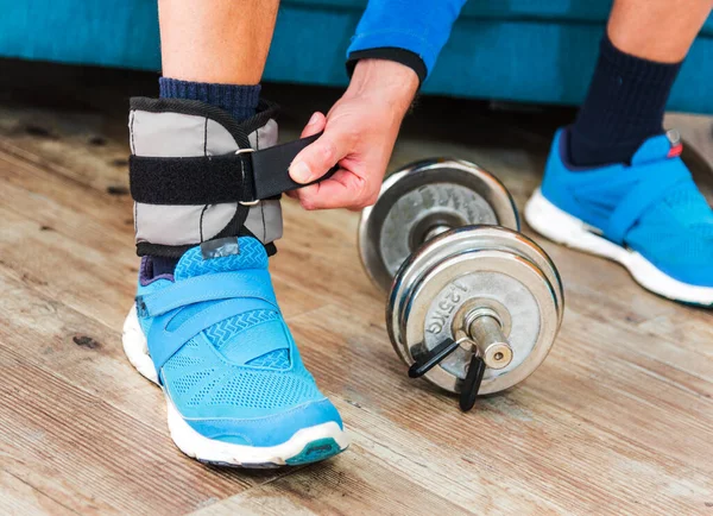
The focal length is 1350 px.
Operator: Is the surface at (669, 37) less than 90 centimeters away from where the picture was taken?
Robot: nope
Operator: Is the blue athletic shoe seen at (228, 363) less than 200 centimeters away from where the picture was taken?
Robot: yep
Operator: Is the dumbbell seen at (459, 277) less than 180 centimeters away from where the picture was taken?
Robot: yep
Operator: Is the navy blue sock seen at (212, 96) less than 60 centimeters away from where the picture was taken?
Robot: nope
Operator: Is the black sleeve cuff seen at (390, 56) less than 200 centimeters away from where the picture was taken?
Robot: yep
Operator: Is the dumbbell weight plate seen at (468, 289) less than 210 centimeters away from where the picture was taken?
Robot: yep
